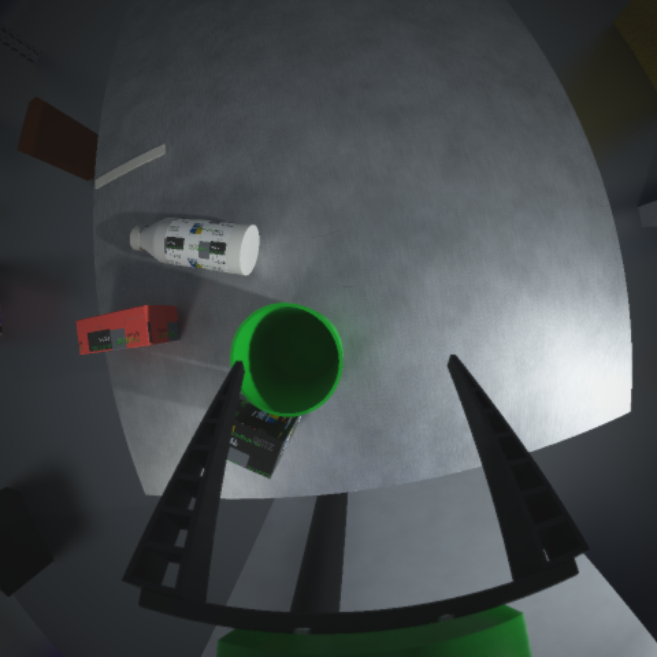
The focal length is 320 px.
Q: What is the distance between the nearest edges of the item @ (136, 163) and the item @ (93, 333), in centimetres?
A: Approx. 19cm.
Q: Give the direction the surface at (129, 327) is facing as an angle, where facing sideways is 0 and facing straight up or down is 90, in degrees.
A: Approx. 90°.
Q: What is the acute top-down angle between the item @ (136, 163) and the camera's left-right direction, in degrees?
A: Approx. 12°.
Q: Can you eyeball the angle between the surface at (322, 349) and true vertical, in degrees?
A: Approx. 90°.
